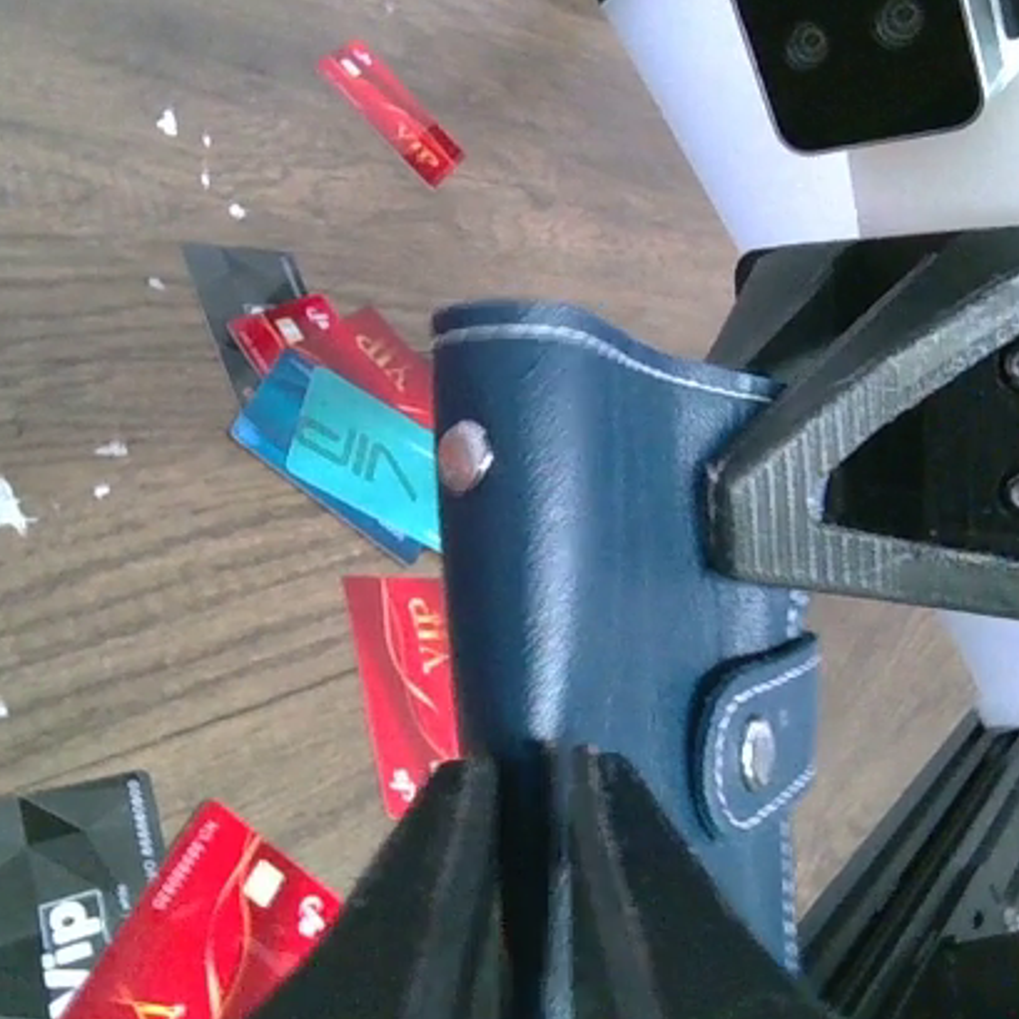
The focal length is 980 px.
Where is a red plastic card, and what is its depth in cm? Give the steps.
Location: (360, 75)
Edge pixels: (335, 52), (450, 170)
Size in pixels = √((450 - 335)² + (170 - 52)²) = 165 px
Real size ≈ 8.5 cm
Distance = focal length · real size / size in pixels = 980 · 8.5 / 165 = 50.5 cm
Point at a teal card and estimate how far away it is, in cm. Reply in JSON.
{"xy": [360, 449], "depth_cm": 38.2}
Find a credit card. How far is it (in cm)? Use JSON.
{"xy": [46, 870], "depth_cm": 24.1}
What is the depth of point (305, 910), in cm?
28.0
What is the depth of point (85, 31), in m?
0.392
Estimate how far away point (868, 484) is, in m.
0.185
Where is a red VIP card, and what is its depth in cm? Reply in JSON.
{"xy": [232, 915], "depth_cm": 26.6}
